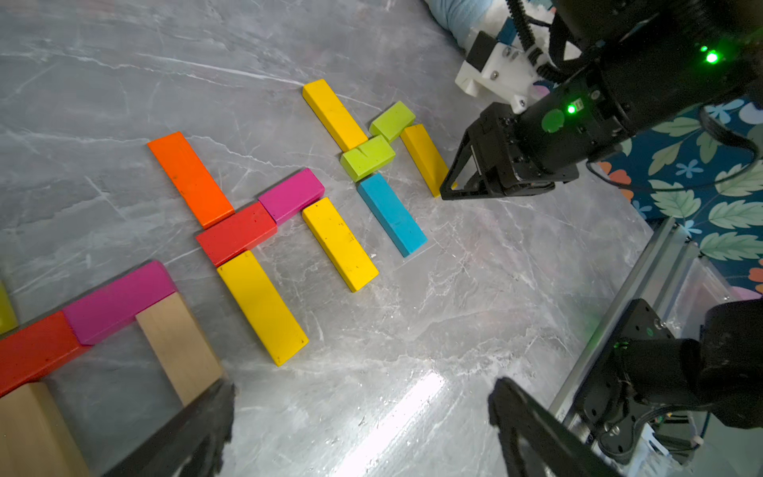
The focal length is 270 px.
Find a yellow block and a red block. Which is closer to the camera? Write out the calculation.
Yellow block: at (343, 249), depth ~ 25.8 cm
Red block: at (231, 237), depth ~ 23.1 cm
Compare the depths: 23.1 < 25.8
Closer to the camera: red block
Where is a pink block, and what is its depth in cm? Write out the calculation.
Location: (104, 312)
Opposite edges: (110, 283), (131, 321)
Span in pixels = sqrt((131 - 110)**2 + (321 - 283)**2) = 43 px
Real span ~ 3.0 cm
Distance from the camera = focal length * real span / span in pixels = 270 * 3.0 / 43 = 18.8 cm
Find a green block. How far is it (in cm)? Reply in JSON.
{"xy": [398, 116], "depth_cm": 33.7}
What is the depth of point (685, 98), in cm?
15.0
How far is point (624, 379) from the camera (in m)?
0.299
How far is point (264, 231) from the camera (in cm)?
24.0
